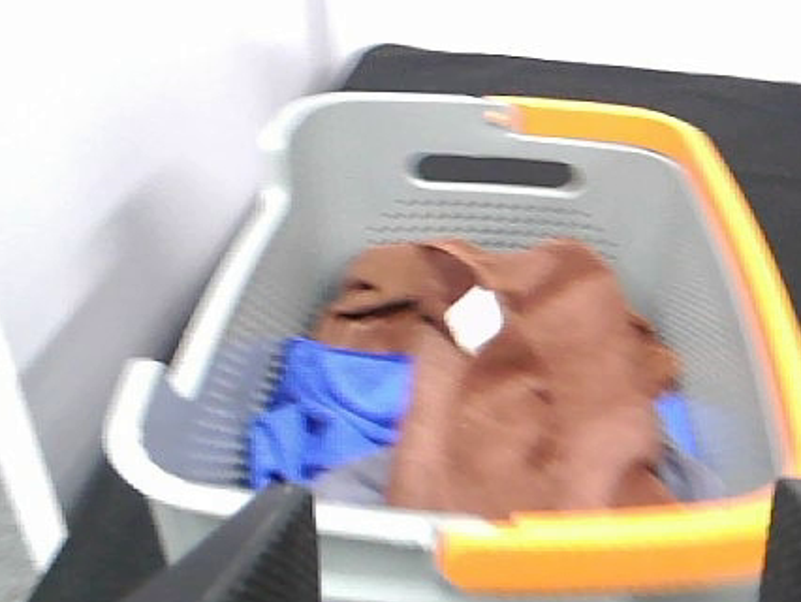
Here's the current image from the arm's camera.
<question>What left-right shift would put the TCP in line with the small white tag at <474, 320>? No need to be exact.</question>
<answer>3 centimetres to the left</answer>
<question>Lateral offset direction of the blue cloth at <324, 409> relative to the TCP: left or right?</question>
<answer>left</answer>
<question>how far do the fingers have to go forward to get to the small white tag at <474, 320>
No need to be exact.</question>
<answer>roughly 39 centimetres</answer>
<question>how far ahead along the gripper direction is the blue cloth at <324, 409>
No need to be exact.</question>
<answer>roughly 36 centimetres</answer>
